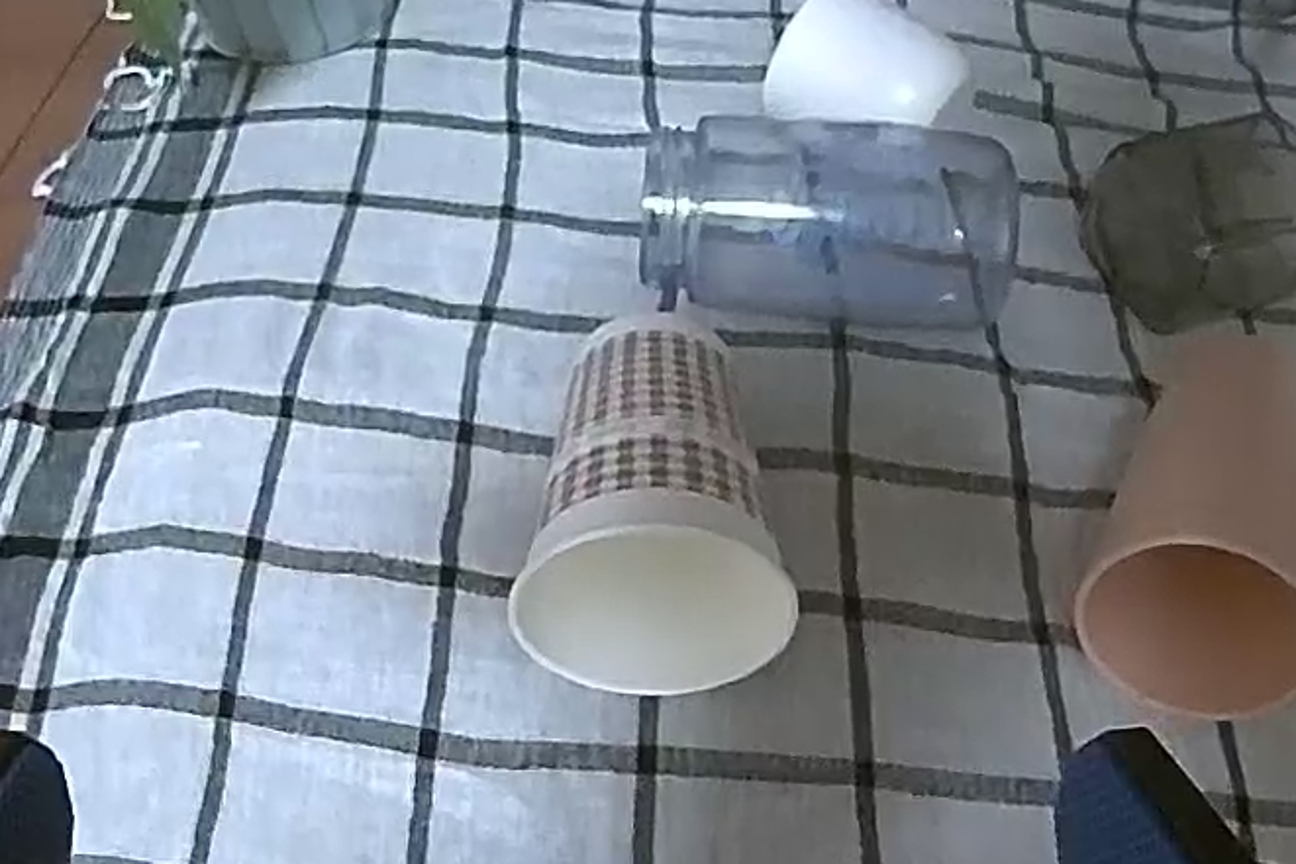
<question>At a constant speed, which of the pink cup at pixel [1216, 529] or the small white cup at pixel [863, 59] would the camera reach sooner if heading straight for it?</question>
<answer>The pink cup</answer>
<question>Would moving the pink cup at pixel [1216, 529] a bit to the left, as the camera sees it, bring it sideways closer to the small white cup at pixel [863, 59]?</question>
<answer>Yes</answer>
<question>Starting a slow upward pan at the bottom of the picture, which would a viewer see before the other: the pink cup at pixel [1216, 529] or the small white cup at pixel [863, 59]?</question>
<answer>The pink cup</answer>
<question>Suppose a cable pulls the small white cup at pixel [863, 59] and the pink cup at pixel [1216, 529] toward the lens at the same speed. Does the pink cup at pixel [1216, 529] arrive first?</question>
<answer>Yes</answer>
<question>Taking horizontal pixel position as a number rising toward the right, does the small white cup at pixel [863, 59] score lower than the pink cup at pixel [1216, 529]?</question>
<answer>Yes</answer>
